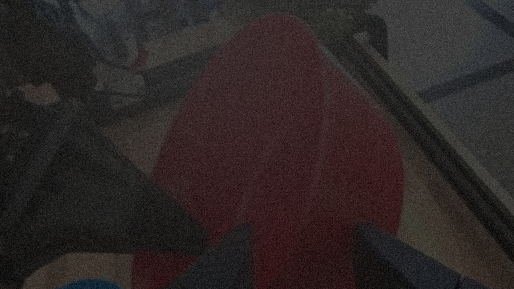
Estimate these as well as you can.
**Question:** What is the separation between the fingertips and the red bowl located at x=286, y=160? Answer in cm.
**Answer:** 8.8

